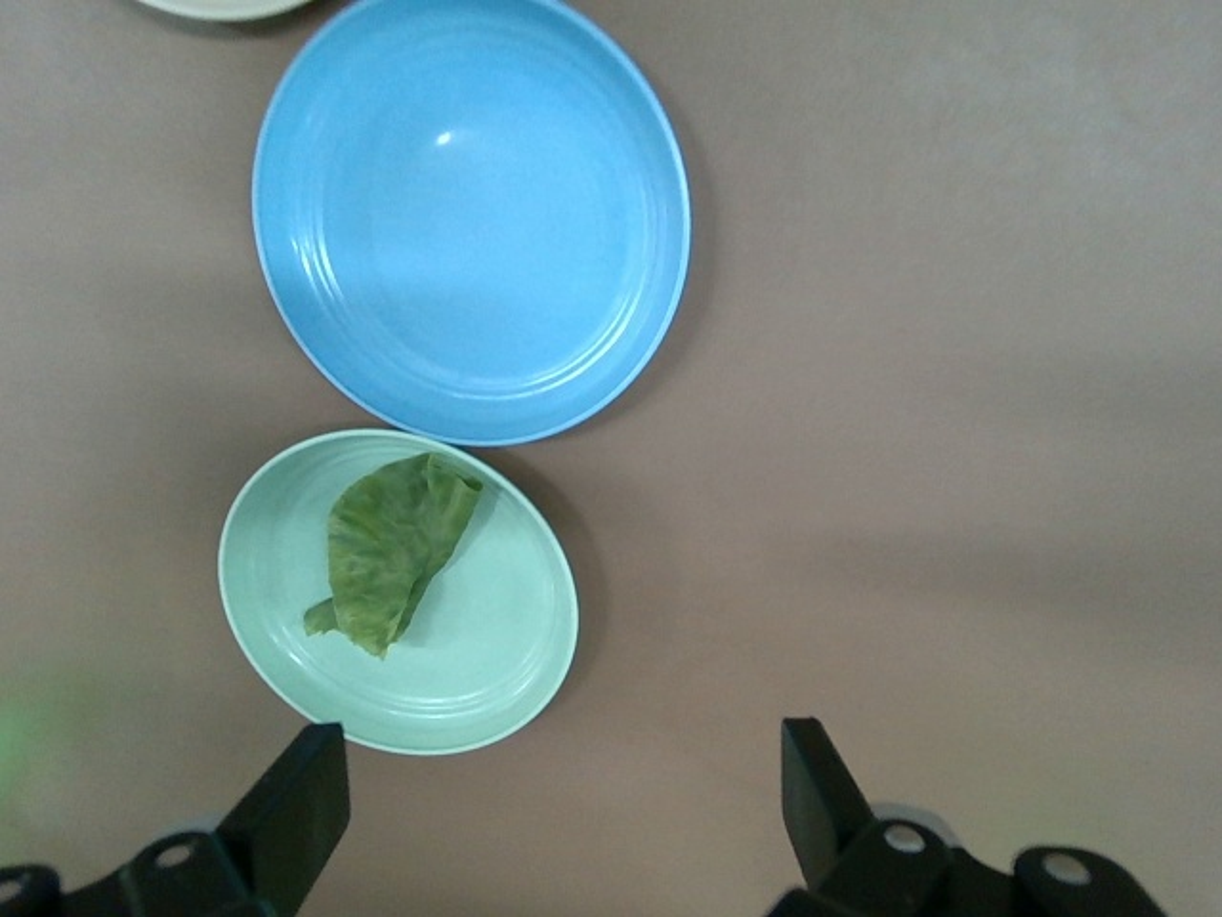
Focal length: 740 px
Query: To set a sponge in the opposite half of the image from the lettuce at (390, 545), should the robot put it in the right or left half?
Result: right
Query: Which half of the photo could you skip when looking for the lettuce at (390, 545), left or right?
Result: right
